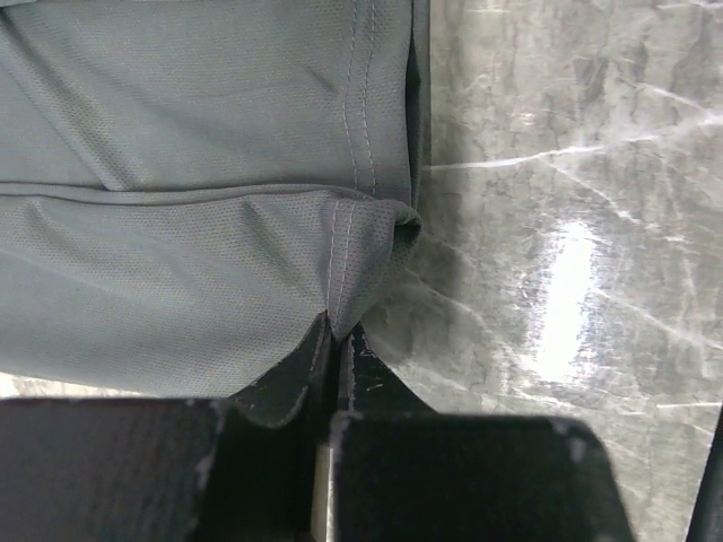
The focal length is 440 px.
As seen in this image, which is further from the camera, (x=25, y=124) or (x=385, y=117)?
(x=25, y=124)

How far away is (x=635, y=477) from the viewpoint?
15.5 cm

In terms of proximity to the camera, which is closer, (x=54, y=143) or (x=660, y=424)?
(x=660, y=424)

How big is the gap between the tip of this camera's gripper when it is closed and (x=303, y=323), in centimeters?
2.6

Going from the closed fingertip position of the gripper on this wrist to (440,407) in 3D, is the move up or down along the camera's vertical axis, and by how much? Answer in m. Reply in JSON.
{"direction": "down", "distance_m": 0.033}

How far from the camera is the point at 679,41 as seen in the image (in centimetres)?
12.4

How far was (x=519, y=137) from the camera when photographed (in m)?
0.140

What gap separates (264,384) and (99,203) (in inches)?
5.27

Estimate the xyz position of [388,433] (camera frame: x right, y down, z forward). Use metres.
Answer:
(0.002, 0.012, 0.032)

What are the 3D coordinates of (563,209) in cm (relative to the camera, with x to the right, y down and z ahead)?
(6.5, -2.1, 14.1)

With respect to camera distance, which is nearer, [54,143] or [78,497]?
[78,497]

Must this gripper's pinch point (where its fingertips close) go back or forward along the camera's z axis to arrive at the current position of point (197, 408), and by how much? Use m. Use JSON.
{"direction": "back", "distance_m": 0.115}

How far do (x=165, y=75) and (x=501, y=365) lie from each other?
16.1 centimetres

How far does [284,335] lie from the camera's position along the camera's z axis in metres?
0.175

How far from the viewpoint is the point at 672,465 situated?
0.496 ft

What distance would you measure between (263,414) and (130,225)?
13.3 centimetres

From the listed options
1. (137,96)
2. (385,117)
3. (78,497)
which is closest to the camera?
(78,497)

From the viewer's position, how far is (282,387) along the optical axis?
3.38 inches

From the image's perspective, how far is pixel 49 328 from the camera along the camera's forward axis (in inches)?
8.08

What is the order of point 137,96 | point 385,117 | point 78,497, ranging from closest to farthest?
point 78,497
point 385,117
point 137,96

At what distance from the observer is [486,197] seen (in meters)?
0.146

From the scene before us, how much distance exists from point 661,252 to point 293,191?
0.398ft

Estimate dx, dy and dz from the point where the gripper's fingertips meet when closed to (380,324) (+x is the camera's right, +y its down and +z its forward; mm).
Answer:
(13, 1, 17)

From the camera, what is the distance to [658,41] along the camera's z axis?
125 mm

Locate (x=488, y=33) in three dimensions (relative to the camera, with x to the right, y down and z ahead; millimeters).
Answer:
(40, -74, 135)

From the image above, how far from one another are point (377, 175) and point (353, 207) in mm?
18
